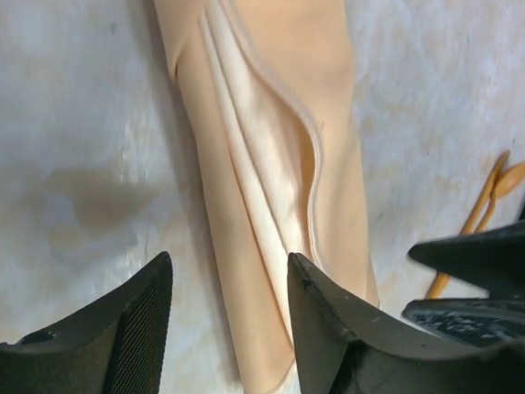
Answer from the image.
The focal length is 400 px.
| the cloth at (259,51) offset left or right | right: 0.012 m |
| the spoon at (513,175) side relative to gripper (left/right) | right |
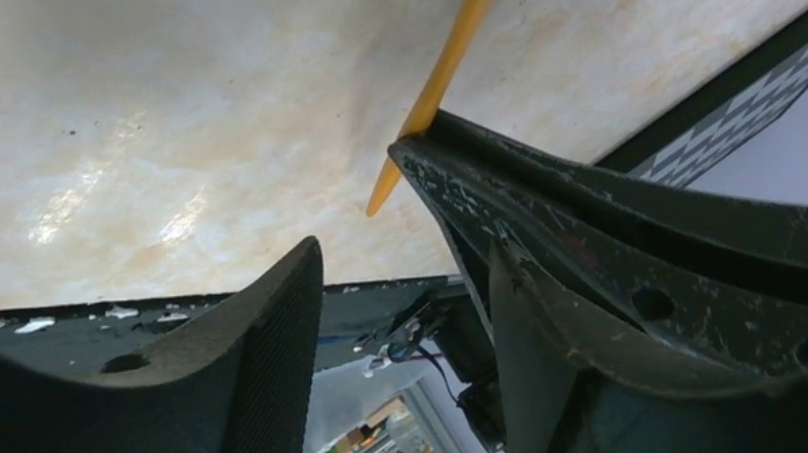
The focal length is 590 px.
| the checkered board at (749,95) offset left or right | right: 0.275 m |
